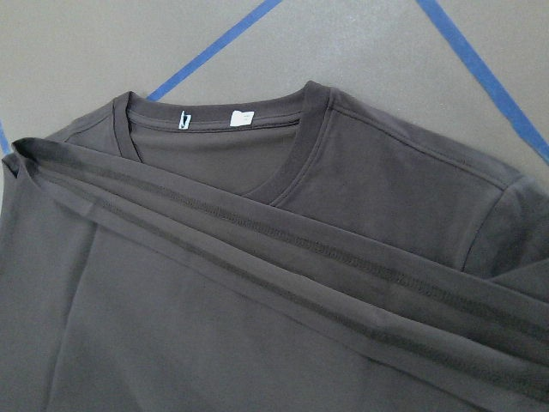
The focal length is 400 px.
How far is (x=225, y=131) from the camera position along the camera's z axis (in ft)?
1.051

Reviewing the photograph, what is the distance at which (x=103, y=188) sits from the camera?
35.8 centimetres

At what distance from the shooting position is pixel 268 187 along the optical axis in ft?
0.991

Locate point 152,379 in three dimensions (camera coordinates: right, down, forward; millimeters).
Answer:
(-99, 140, 317)

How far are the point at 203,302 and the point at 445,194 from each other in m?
0.193

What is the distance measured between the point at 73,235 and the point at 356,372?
0.897 feet

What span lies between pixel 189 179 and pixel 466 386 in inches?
9.62

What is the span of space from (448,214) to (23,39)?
1.490 feet

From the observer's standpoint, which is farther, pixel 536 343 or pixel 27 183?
pixel 27 183

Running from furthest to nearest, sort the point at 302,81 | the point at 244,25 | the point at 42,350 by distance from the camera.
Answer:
1. the point at 42,350
2. the point at 244,25
3. the point at 302,81

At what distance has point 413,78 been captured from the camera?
273 millimetres

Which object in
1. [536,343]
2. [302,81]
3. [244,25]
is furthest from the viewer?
[244,25]

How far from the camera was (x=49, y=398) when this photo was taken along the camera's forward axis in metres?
0.354

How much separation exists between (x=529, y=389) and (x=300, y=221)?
172mm

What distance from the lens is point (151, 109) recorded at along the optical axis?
348mm

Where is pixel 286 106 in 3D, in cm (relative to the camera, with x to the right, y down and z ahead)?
(0.8, -7.6, 30.4)

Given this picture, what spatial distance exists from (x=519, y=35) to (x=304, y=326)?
0.238m

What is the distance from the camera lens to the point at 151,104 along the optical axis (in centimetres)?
34.8

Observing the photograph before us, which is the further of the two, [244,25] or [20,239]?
[20,239]

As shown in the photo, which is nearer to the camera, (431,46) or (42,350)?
(431,46)

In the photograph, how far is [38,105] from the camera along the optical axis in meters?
0.402

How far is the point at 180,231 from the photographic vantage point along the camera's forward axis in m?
0.324

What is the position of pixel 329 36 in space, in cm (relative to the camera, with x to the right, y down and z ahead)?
(4.1, -12.7, 29.8)
